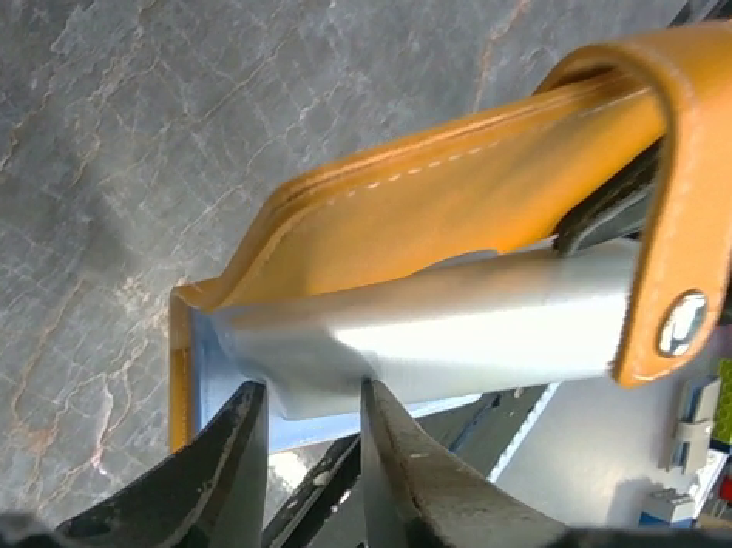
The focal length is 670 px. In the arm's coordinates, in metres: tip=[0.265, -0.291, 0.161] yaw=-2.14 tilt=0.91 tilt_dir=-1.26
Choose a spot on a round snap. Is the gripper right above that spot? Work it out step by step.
Round snap: at (680, 321)
Spot straight below the gripper: (313, 391)
Gap right in the image ~ 0.001 m
Gap up in the image ~ 0.030 m
Image right, in the arm's axes = (cos(yaw), sin(yaw)) = (cos(-2.14), sin(-2.14)) = (-0.539, -0.842)
Image up, in the arm's axes = (-sin(yaw), cos(yaw)) = (0.842, -0.539)
Move = gap right * image right + gap up * image up = 0.001 * (-0.539, -0.842) + 0.030 * (0.842, -0.539) = (0.025, -0.017) m
Goal = tip + move = (0.265, -0.291) + (0.025, -0.017) = (0.290, -0.308) m
Distance to move = sqrt(0.025**2 + (-0.017)**2) = 0.030 m
Lined up (within 0.02 m)? 0.030 >= 0.02, so no
